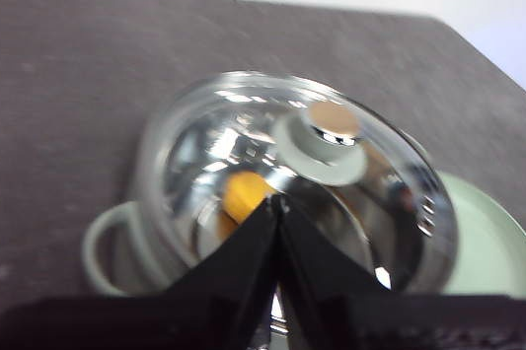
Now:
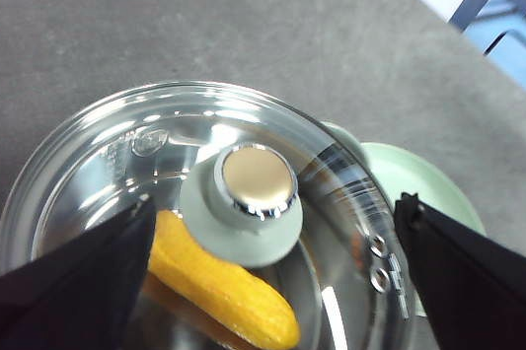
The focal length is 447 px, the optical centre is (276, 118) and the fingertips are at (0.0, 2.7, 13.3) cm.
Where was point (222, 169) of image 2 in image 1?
[308, 112]
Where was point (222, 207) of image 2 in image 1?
[306, 135]
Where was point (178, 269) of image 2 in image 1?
[247, 204]
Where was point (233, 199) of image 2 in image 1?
[314, 128]
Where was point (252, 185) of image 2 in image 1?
[329, 124]
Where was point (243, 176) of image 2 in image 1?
[323, 118]
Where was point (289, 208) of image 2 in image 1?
[353, 146]
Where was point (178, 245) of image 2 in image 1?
[254, 188]
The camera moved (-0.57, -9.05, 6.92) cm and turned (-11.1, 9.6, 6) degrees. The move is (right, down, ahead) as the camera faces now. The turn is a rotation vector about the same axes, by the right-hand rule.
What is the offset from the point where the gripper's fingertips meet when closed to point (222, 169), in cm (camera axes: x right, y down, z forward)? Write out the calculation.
In image 1: (308, 112)
Lens distortion: small
Corrected for the turn = (308, 112) rotated by (11.1, -9.6, -6) degrees = (227, 24)
Shift in y = 24 − 169 = -145 px
Pixels from centre = 24 − 118 = -94 px
Depth = (focal length × move down − pixels from centre × move ahead) ÷ shift = (447 × (-9.05) − (-94) × 6.92) ÷ (-145) = (-4045.35 − (-650.48)) ÷ (-145) = -3394.87 ÷ (-145) = 23.4 cm
Right of the camera = (x − centre x) × depth ÷ focal length = (222 − 276) × 23.4 ÷ 447 = -2.8 cm
Down from the camera = (y − centre y) × depth ÷ focal length = (169 − 118) × 23.4 ÷ 447 = 2.7 cm
Offset = (right, down, depth) − fingertips = (-2.8, 2.7, 23.4) − (0.0, 2.7, 13.3) = (-2.8, 0.0, 10.1) cm
Between the fingers? no
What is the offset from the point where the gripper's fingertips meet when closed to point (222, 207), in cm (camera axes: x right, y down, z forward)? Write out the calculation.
In image 1: (306, 135)
Lens distortion: small
Corrected for the turn = (306, 135) rotated by (11.1, -9.6, -6) degrees = (228, 48)
Shift in y = 48 − 207 = -159 px
Pixels from centre = 48 − 118 = -70 px
Depth = (focal length × move down − pixels from centre × move ahead) ÷ shift = (447 × (-9.05) − (-70) × 6.92) ÷ (-159) = (-4045.35 − (-484.4)) ÷ (-159) = -3560.95 ÷ (-159) = 22.4 cm
Right of the camera = (x − centre x) × depth ÷ focal length = (222 − 276) × 22.4 ÷ 447 = -2.7 cm
Down from the camera = (y − centre y) × depth ÷ focal length = (207 − 118) × 22.4 ÷ 447 = 4.5 cm
Offset = (right, down, depth) − fingertips = (-2.7, 4.5, 22.4) − (0.0, 2.7, 13.3) = (-2.7, 1.8, 9.1) cm
Between the fingers? no
